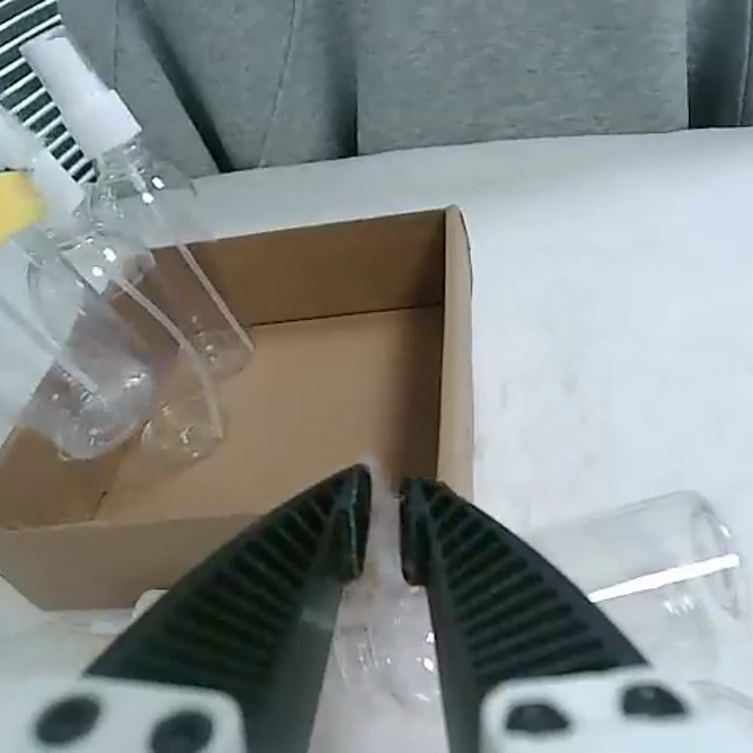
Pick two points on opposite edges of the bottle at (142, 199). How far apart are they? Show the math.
True span ≈ 15.2 cm
Edge pixels: (24, 44), (252, 342)
Span in pixels = √((252 - 24)² + (342 - 44)²) = 375 px
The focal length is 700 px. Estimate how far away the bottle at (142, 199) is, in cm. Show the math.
Depth = focal length · true span / span in pixels = 700 · 15.2 / 375 = 28.4 cm
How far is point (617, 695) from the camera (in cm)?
7.7
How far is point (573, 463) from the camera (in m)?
0.270
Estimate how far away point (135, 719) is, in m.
0.072
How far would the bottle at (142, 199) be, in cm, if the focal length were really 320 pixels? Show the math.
Depth = focal length · true span / span in pixels = 320 · 15.2 / 375 = 13.0 cm
